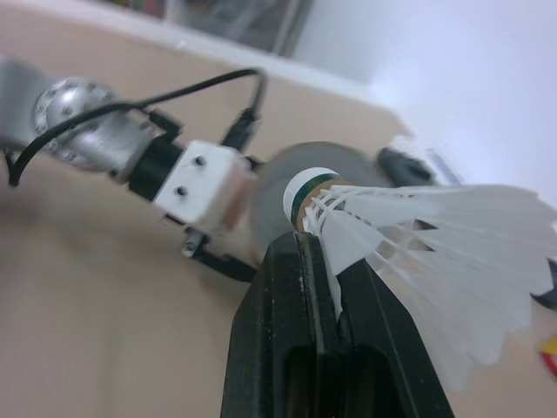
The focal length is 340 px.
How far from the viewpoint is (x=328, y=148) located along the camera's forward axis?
154mm

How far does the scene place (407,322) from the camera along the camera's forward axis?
6.2 cm

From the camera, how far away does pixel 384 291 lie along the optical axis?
6.7 cm

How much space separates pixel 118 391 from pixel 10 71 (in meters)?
0.204

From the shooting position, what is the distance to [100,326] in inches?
8.66

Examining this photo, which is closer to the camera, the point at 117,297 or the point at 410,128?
the point at 117,297

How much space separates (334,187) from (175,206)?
127mm

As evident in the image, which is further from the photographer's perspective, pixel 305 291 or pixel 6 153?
pixel 6 153

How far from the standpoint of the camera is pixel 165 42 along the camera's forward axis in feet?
1.847

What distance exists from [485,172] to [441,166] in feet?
0.244

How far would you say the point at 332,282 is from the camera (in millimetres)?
67

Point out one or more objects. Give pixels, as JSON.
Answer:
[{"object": "shuttlecock", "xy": [409, 235]}]

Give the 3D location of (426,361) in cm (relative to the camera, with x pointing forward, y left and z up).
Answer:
(5.8, -2.5, -2.6)

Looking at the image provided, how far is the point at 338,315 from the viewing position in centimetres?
6.2

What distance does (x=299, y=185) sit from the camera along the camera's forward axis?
121 mm

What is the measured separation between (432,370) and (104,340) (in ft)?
0.717

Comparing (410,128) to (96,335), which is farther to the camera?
(410,128)

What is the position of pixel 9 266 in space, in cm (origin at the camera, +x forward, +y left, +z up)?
(22.4, 18.1, -3.8)
